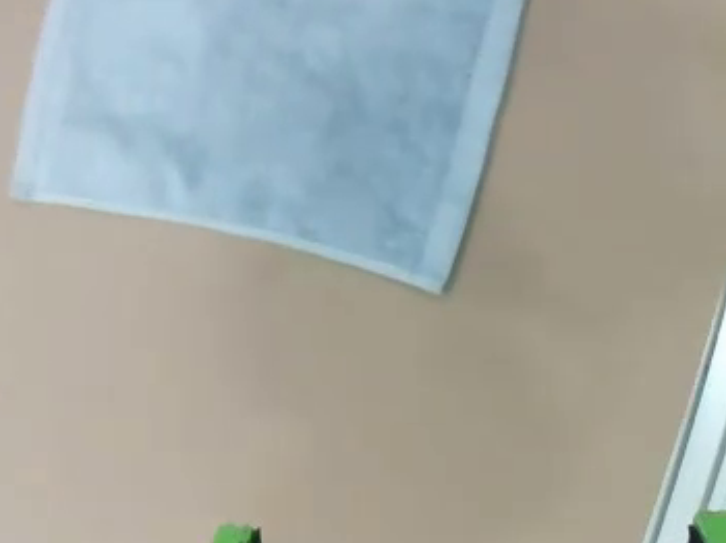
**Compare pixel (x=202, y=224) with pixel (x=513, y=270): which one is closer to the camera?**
Pixel (x=513, y=270)

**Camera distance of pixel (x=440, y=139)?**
422 millimetres

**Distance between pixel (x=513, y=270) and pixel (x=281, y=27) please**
208 millimetres

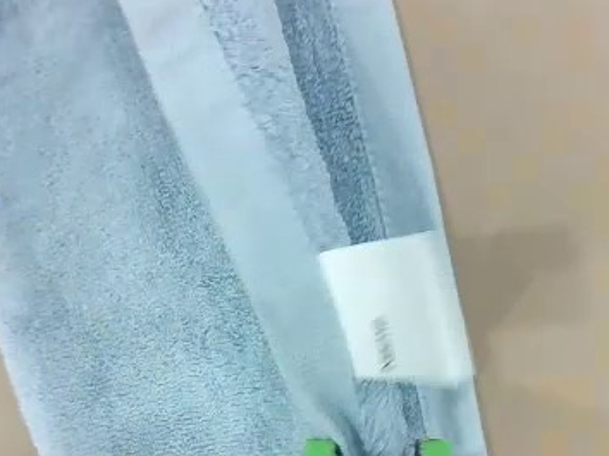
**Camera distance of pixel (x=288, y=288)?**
183 millimetres

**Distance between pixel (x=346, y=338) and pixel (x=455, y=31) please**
96 millimetres

